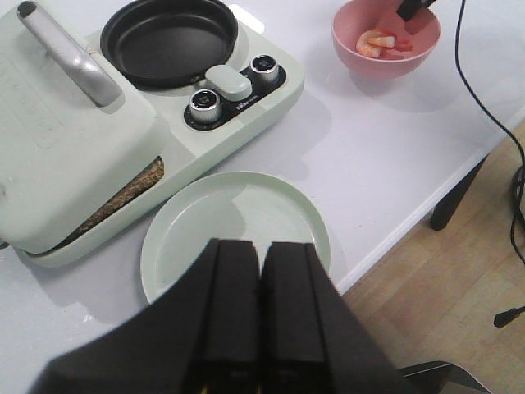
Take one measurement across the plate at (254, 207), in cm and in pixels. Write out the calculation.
Actual size ≈ 17.7 cm
Opposite edges: (144, 245), (319, 214)
Size in pixels = √((319 − 144)² + (245 − 214)²) = 178 px
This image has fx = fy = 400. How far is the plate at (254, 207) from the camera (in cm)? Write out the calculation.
Distance from the camera = focal length × actual size ÷ size in pixels = 400 × 17.7 ÷ 178 = 39.8 cm
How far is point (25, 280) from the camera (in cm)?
40.4
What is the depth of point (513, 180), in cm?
137.5
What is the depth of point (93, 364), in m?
0.06
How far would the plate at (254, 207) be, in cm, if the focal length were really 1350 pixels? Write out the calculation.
Distance from the camera = focal length × actual size ÷ size in pixels = 1350 × 17.7 ÷ 178 = 134.2 cm
